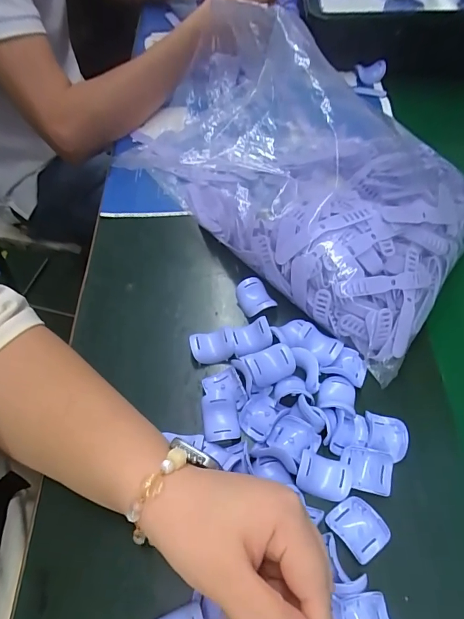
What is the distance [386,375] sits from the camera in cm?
34.2

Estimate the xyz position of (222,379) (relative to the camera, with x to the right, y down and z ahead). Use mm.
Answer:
(-9, 63, 348)

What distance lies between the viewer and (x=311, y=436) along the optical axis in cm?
31.0

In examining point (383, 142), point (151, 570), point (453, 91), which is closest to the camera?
point (151, 570)

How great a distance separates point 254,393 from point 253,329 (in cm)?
6.3

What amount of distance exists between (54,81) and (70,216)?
0.226m

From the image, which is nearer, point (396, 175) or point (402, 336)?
point (402, 336)

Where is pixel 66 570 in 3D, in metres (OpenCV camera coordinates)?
(-0.119, 0.187, 0.266)

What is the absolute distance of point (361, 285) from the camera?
0.342 m

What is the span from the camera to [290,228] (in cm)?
35.8

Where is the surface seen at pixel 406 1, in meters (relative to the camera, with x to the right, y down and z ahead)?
(0.300, -0.526, 0.768)

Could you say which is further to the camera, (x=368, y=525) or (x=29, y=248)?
(x=29, y=248)

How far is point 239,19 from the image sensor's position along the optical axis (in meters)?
0.454

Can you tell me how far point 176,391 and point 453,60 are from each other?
0.669m

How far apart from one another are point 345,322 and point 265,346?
71 mm

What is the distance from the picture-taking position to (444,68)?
0.674m

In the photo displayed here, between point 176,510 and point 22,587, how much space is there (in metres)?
0.155

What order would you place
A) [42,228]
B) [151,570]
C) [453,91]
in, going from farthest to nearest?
[42,228] > [453,91] > [151,570]

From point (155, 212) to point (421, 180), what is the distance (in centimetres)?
28.8

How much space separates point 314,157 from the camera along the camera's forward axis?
509 millimetres

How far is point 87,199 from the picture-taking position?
0.725 meters

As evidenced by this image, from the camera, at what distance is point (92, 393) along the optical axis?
283 millimetres

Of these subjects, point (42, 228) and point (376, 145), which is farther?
point (42, 228)
